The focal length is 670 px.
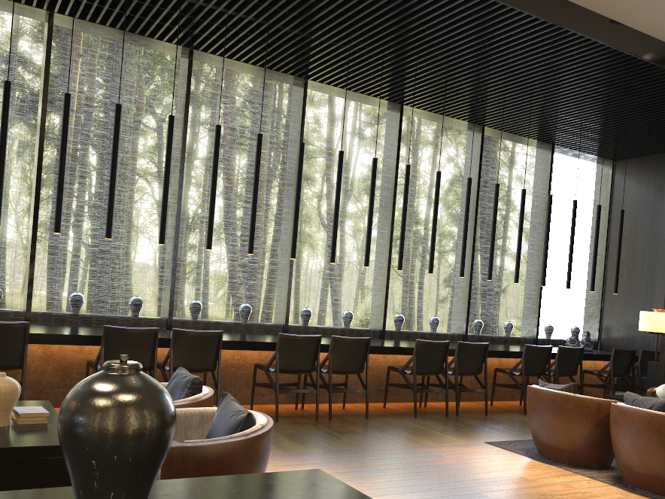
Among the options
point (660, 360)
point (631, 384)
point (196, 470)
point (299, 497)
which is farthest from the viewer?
point (631, 384)

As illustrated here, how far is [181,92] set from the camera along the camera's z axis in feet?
26.5

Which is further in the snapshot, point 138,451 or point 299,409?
point 299,409

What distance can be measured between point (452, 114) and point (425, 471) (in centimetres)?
618

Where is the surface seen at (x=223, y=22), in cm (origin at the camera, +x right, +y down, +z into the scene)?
(-114, -237, 724)

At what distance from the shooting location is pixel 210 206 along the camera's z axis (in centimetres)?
681

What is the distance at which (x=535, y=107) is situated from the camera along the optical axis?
898cm

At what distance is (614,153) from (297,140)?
18.6ft

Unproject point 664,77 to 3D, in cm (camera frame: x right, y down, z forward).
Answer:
(373, -192, 756)

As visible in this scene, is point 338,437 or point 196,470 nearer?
point 196,470

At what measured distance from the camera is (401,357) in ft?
25.9

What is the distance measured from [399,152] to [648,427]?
5.66 metres

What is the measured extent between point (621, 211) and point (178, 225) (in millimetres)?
6454

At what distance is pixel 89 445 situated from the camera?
1.67 m

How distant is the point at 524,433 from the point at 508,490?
89.1 inches

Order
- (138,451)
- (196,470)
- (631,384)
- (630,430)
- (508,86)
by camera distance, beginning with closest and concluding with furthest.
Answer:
(138,451) → (196,470) → (630,430) → (508,86) → (631,384)

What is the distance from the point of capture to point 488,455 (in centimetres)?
539

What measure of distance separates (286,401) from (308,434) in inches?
58.4

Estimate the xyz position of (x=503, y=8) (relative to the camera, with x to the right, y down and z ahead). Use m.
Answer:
(1.55, -2.17, 6.19)

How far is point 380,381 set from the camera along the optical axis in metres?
7.73

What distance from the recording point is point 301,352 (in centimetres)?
638

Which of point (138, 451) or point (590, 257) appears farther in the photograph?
point (590, 257)

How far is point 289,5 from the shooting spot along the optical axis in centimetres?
655
